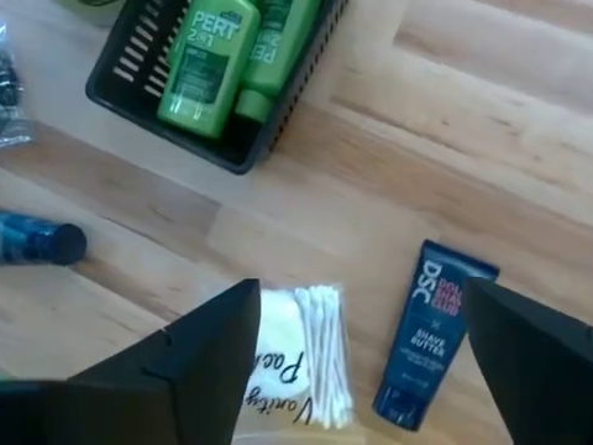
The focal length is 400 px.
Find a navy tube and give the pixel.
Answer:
[428,334]

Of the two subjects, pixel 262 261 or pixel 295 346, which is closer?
pixel 295 346

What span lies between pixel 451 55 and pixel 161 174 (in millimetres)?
205

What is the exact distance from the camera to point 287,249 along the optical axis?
0.846 ft

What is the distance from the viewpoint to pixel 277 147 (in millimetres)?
263

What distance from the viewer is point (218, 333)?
0.07 m

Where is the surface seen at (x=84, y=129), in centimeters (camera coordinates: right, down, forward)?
(-15.2, -6.7, 30.0)

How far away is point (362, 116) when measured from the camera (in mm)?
250

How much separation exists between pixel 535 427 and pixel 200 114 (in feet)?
0.70

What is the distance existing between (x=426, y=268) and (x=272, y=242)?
0.321 ft

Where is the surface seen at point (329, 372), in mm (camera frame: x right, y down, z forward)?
(19, 84, 223)

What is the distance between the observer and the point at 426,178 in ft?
0.78

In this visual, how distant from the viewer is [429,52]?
24.2cm

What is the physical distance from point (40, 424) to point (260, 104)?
0.22 m

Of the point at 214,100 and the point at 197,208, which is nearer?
the point at 214,100

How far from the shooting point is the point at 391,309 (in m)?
0.24

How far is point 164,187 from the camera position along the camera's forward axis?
0.28 metres

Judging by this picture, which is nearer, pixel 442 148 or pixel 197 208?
pixel 442 148
